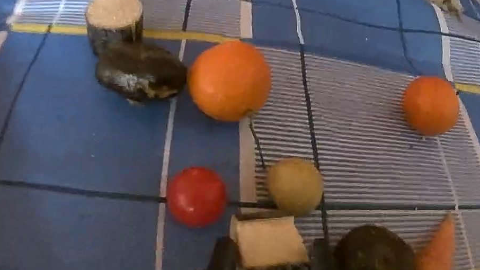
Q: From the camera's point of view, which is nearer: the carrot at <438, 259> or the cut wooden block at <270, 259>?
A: cut wooden block
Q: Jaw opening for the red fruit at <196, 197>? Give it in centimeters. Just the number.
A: 2.5
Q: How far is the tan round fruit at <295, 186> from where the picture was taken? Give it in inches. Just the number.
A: 5.5
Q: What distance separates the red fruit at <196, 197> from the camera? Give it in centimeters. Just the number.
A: 12.6
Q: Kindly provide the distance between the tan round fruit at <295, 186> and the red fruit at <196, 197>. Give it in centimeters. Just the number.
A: 4.2
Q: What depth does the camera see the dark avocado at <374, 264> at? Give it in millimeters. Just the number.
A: 126
